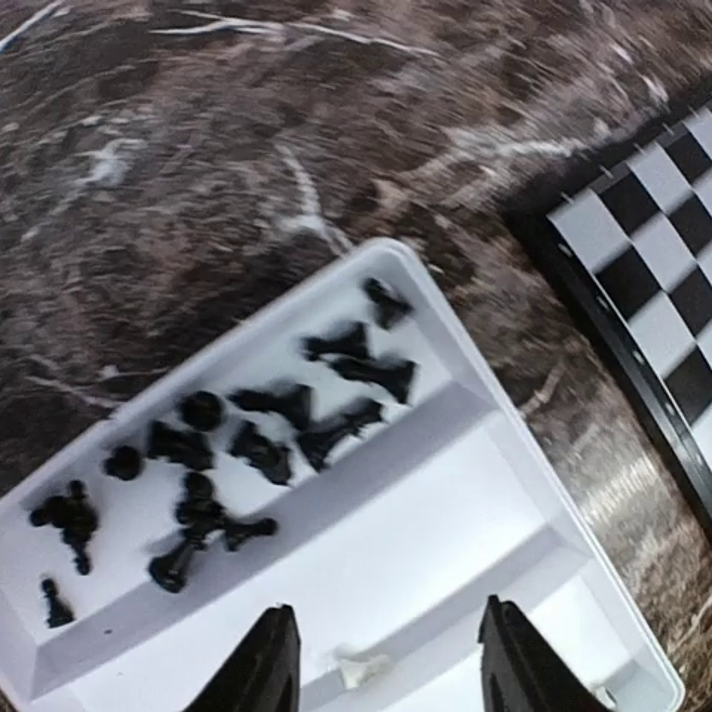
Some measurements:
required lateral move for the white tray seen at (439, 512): right
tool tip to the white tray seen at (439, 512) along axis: 11 cm
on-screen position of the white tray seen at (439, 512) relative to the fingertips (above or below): above
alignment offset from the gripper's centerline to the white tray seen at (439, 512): right by 2 cm, down by 7 cm
